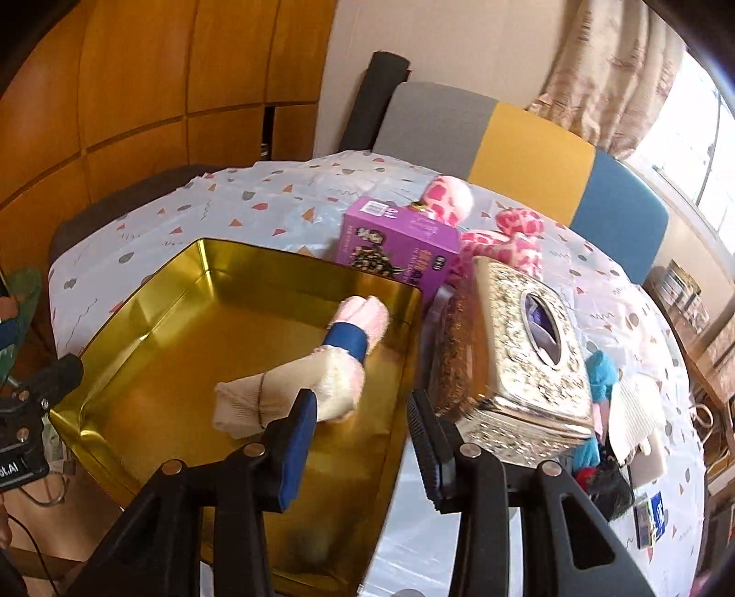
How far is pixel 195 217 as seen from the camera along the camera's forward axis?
432 mm

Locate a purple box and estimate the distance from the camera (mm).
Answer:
(400, 244), 266 mm

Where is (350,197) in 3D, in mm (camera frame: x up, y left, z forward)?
(254, 22, 541)

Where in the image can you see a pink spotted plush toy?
(501, 234)

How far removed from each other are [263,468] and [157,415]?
0.648ft

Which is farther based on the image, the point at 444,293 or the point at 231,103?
the point at 231,103

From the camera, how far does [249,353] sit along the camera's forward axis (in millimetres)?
259

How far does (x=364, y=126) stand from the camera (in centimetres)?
95.6

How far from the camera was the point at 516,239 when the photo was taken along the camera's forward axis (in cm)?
26.0

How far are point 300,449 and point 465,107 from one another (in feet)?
3.502

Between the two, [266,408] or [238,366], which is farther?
[238,366]

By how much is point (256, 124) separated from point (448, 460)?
4.311 feet

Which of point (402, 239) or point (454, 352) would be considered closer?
point (454, 352)

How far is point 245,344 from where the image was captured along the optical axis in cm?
26.5

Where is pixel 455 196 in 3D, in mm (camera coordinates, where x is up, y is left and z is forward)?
(164, -125, 332)

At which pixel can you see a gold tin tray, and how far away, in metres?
(193, 368), 0.234 metres

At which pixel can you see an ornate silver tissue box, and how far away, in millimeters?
(519, 354), 169 millimeters

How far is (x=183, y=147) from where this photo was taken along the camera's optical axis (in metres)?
0.712

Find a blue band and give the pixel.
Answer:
(354, 331)

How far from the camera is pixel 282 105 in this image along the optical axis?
971mm

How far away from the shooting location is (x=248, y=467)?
6.8 cm

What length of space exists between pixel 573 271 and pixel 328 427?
2.043 ft
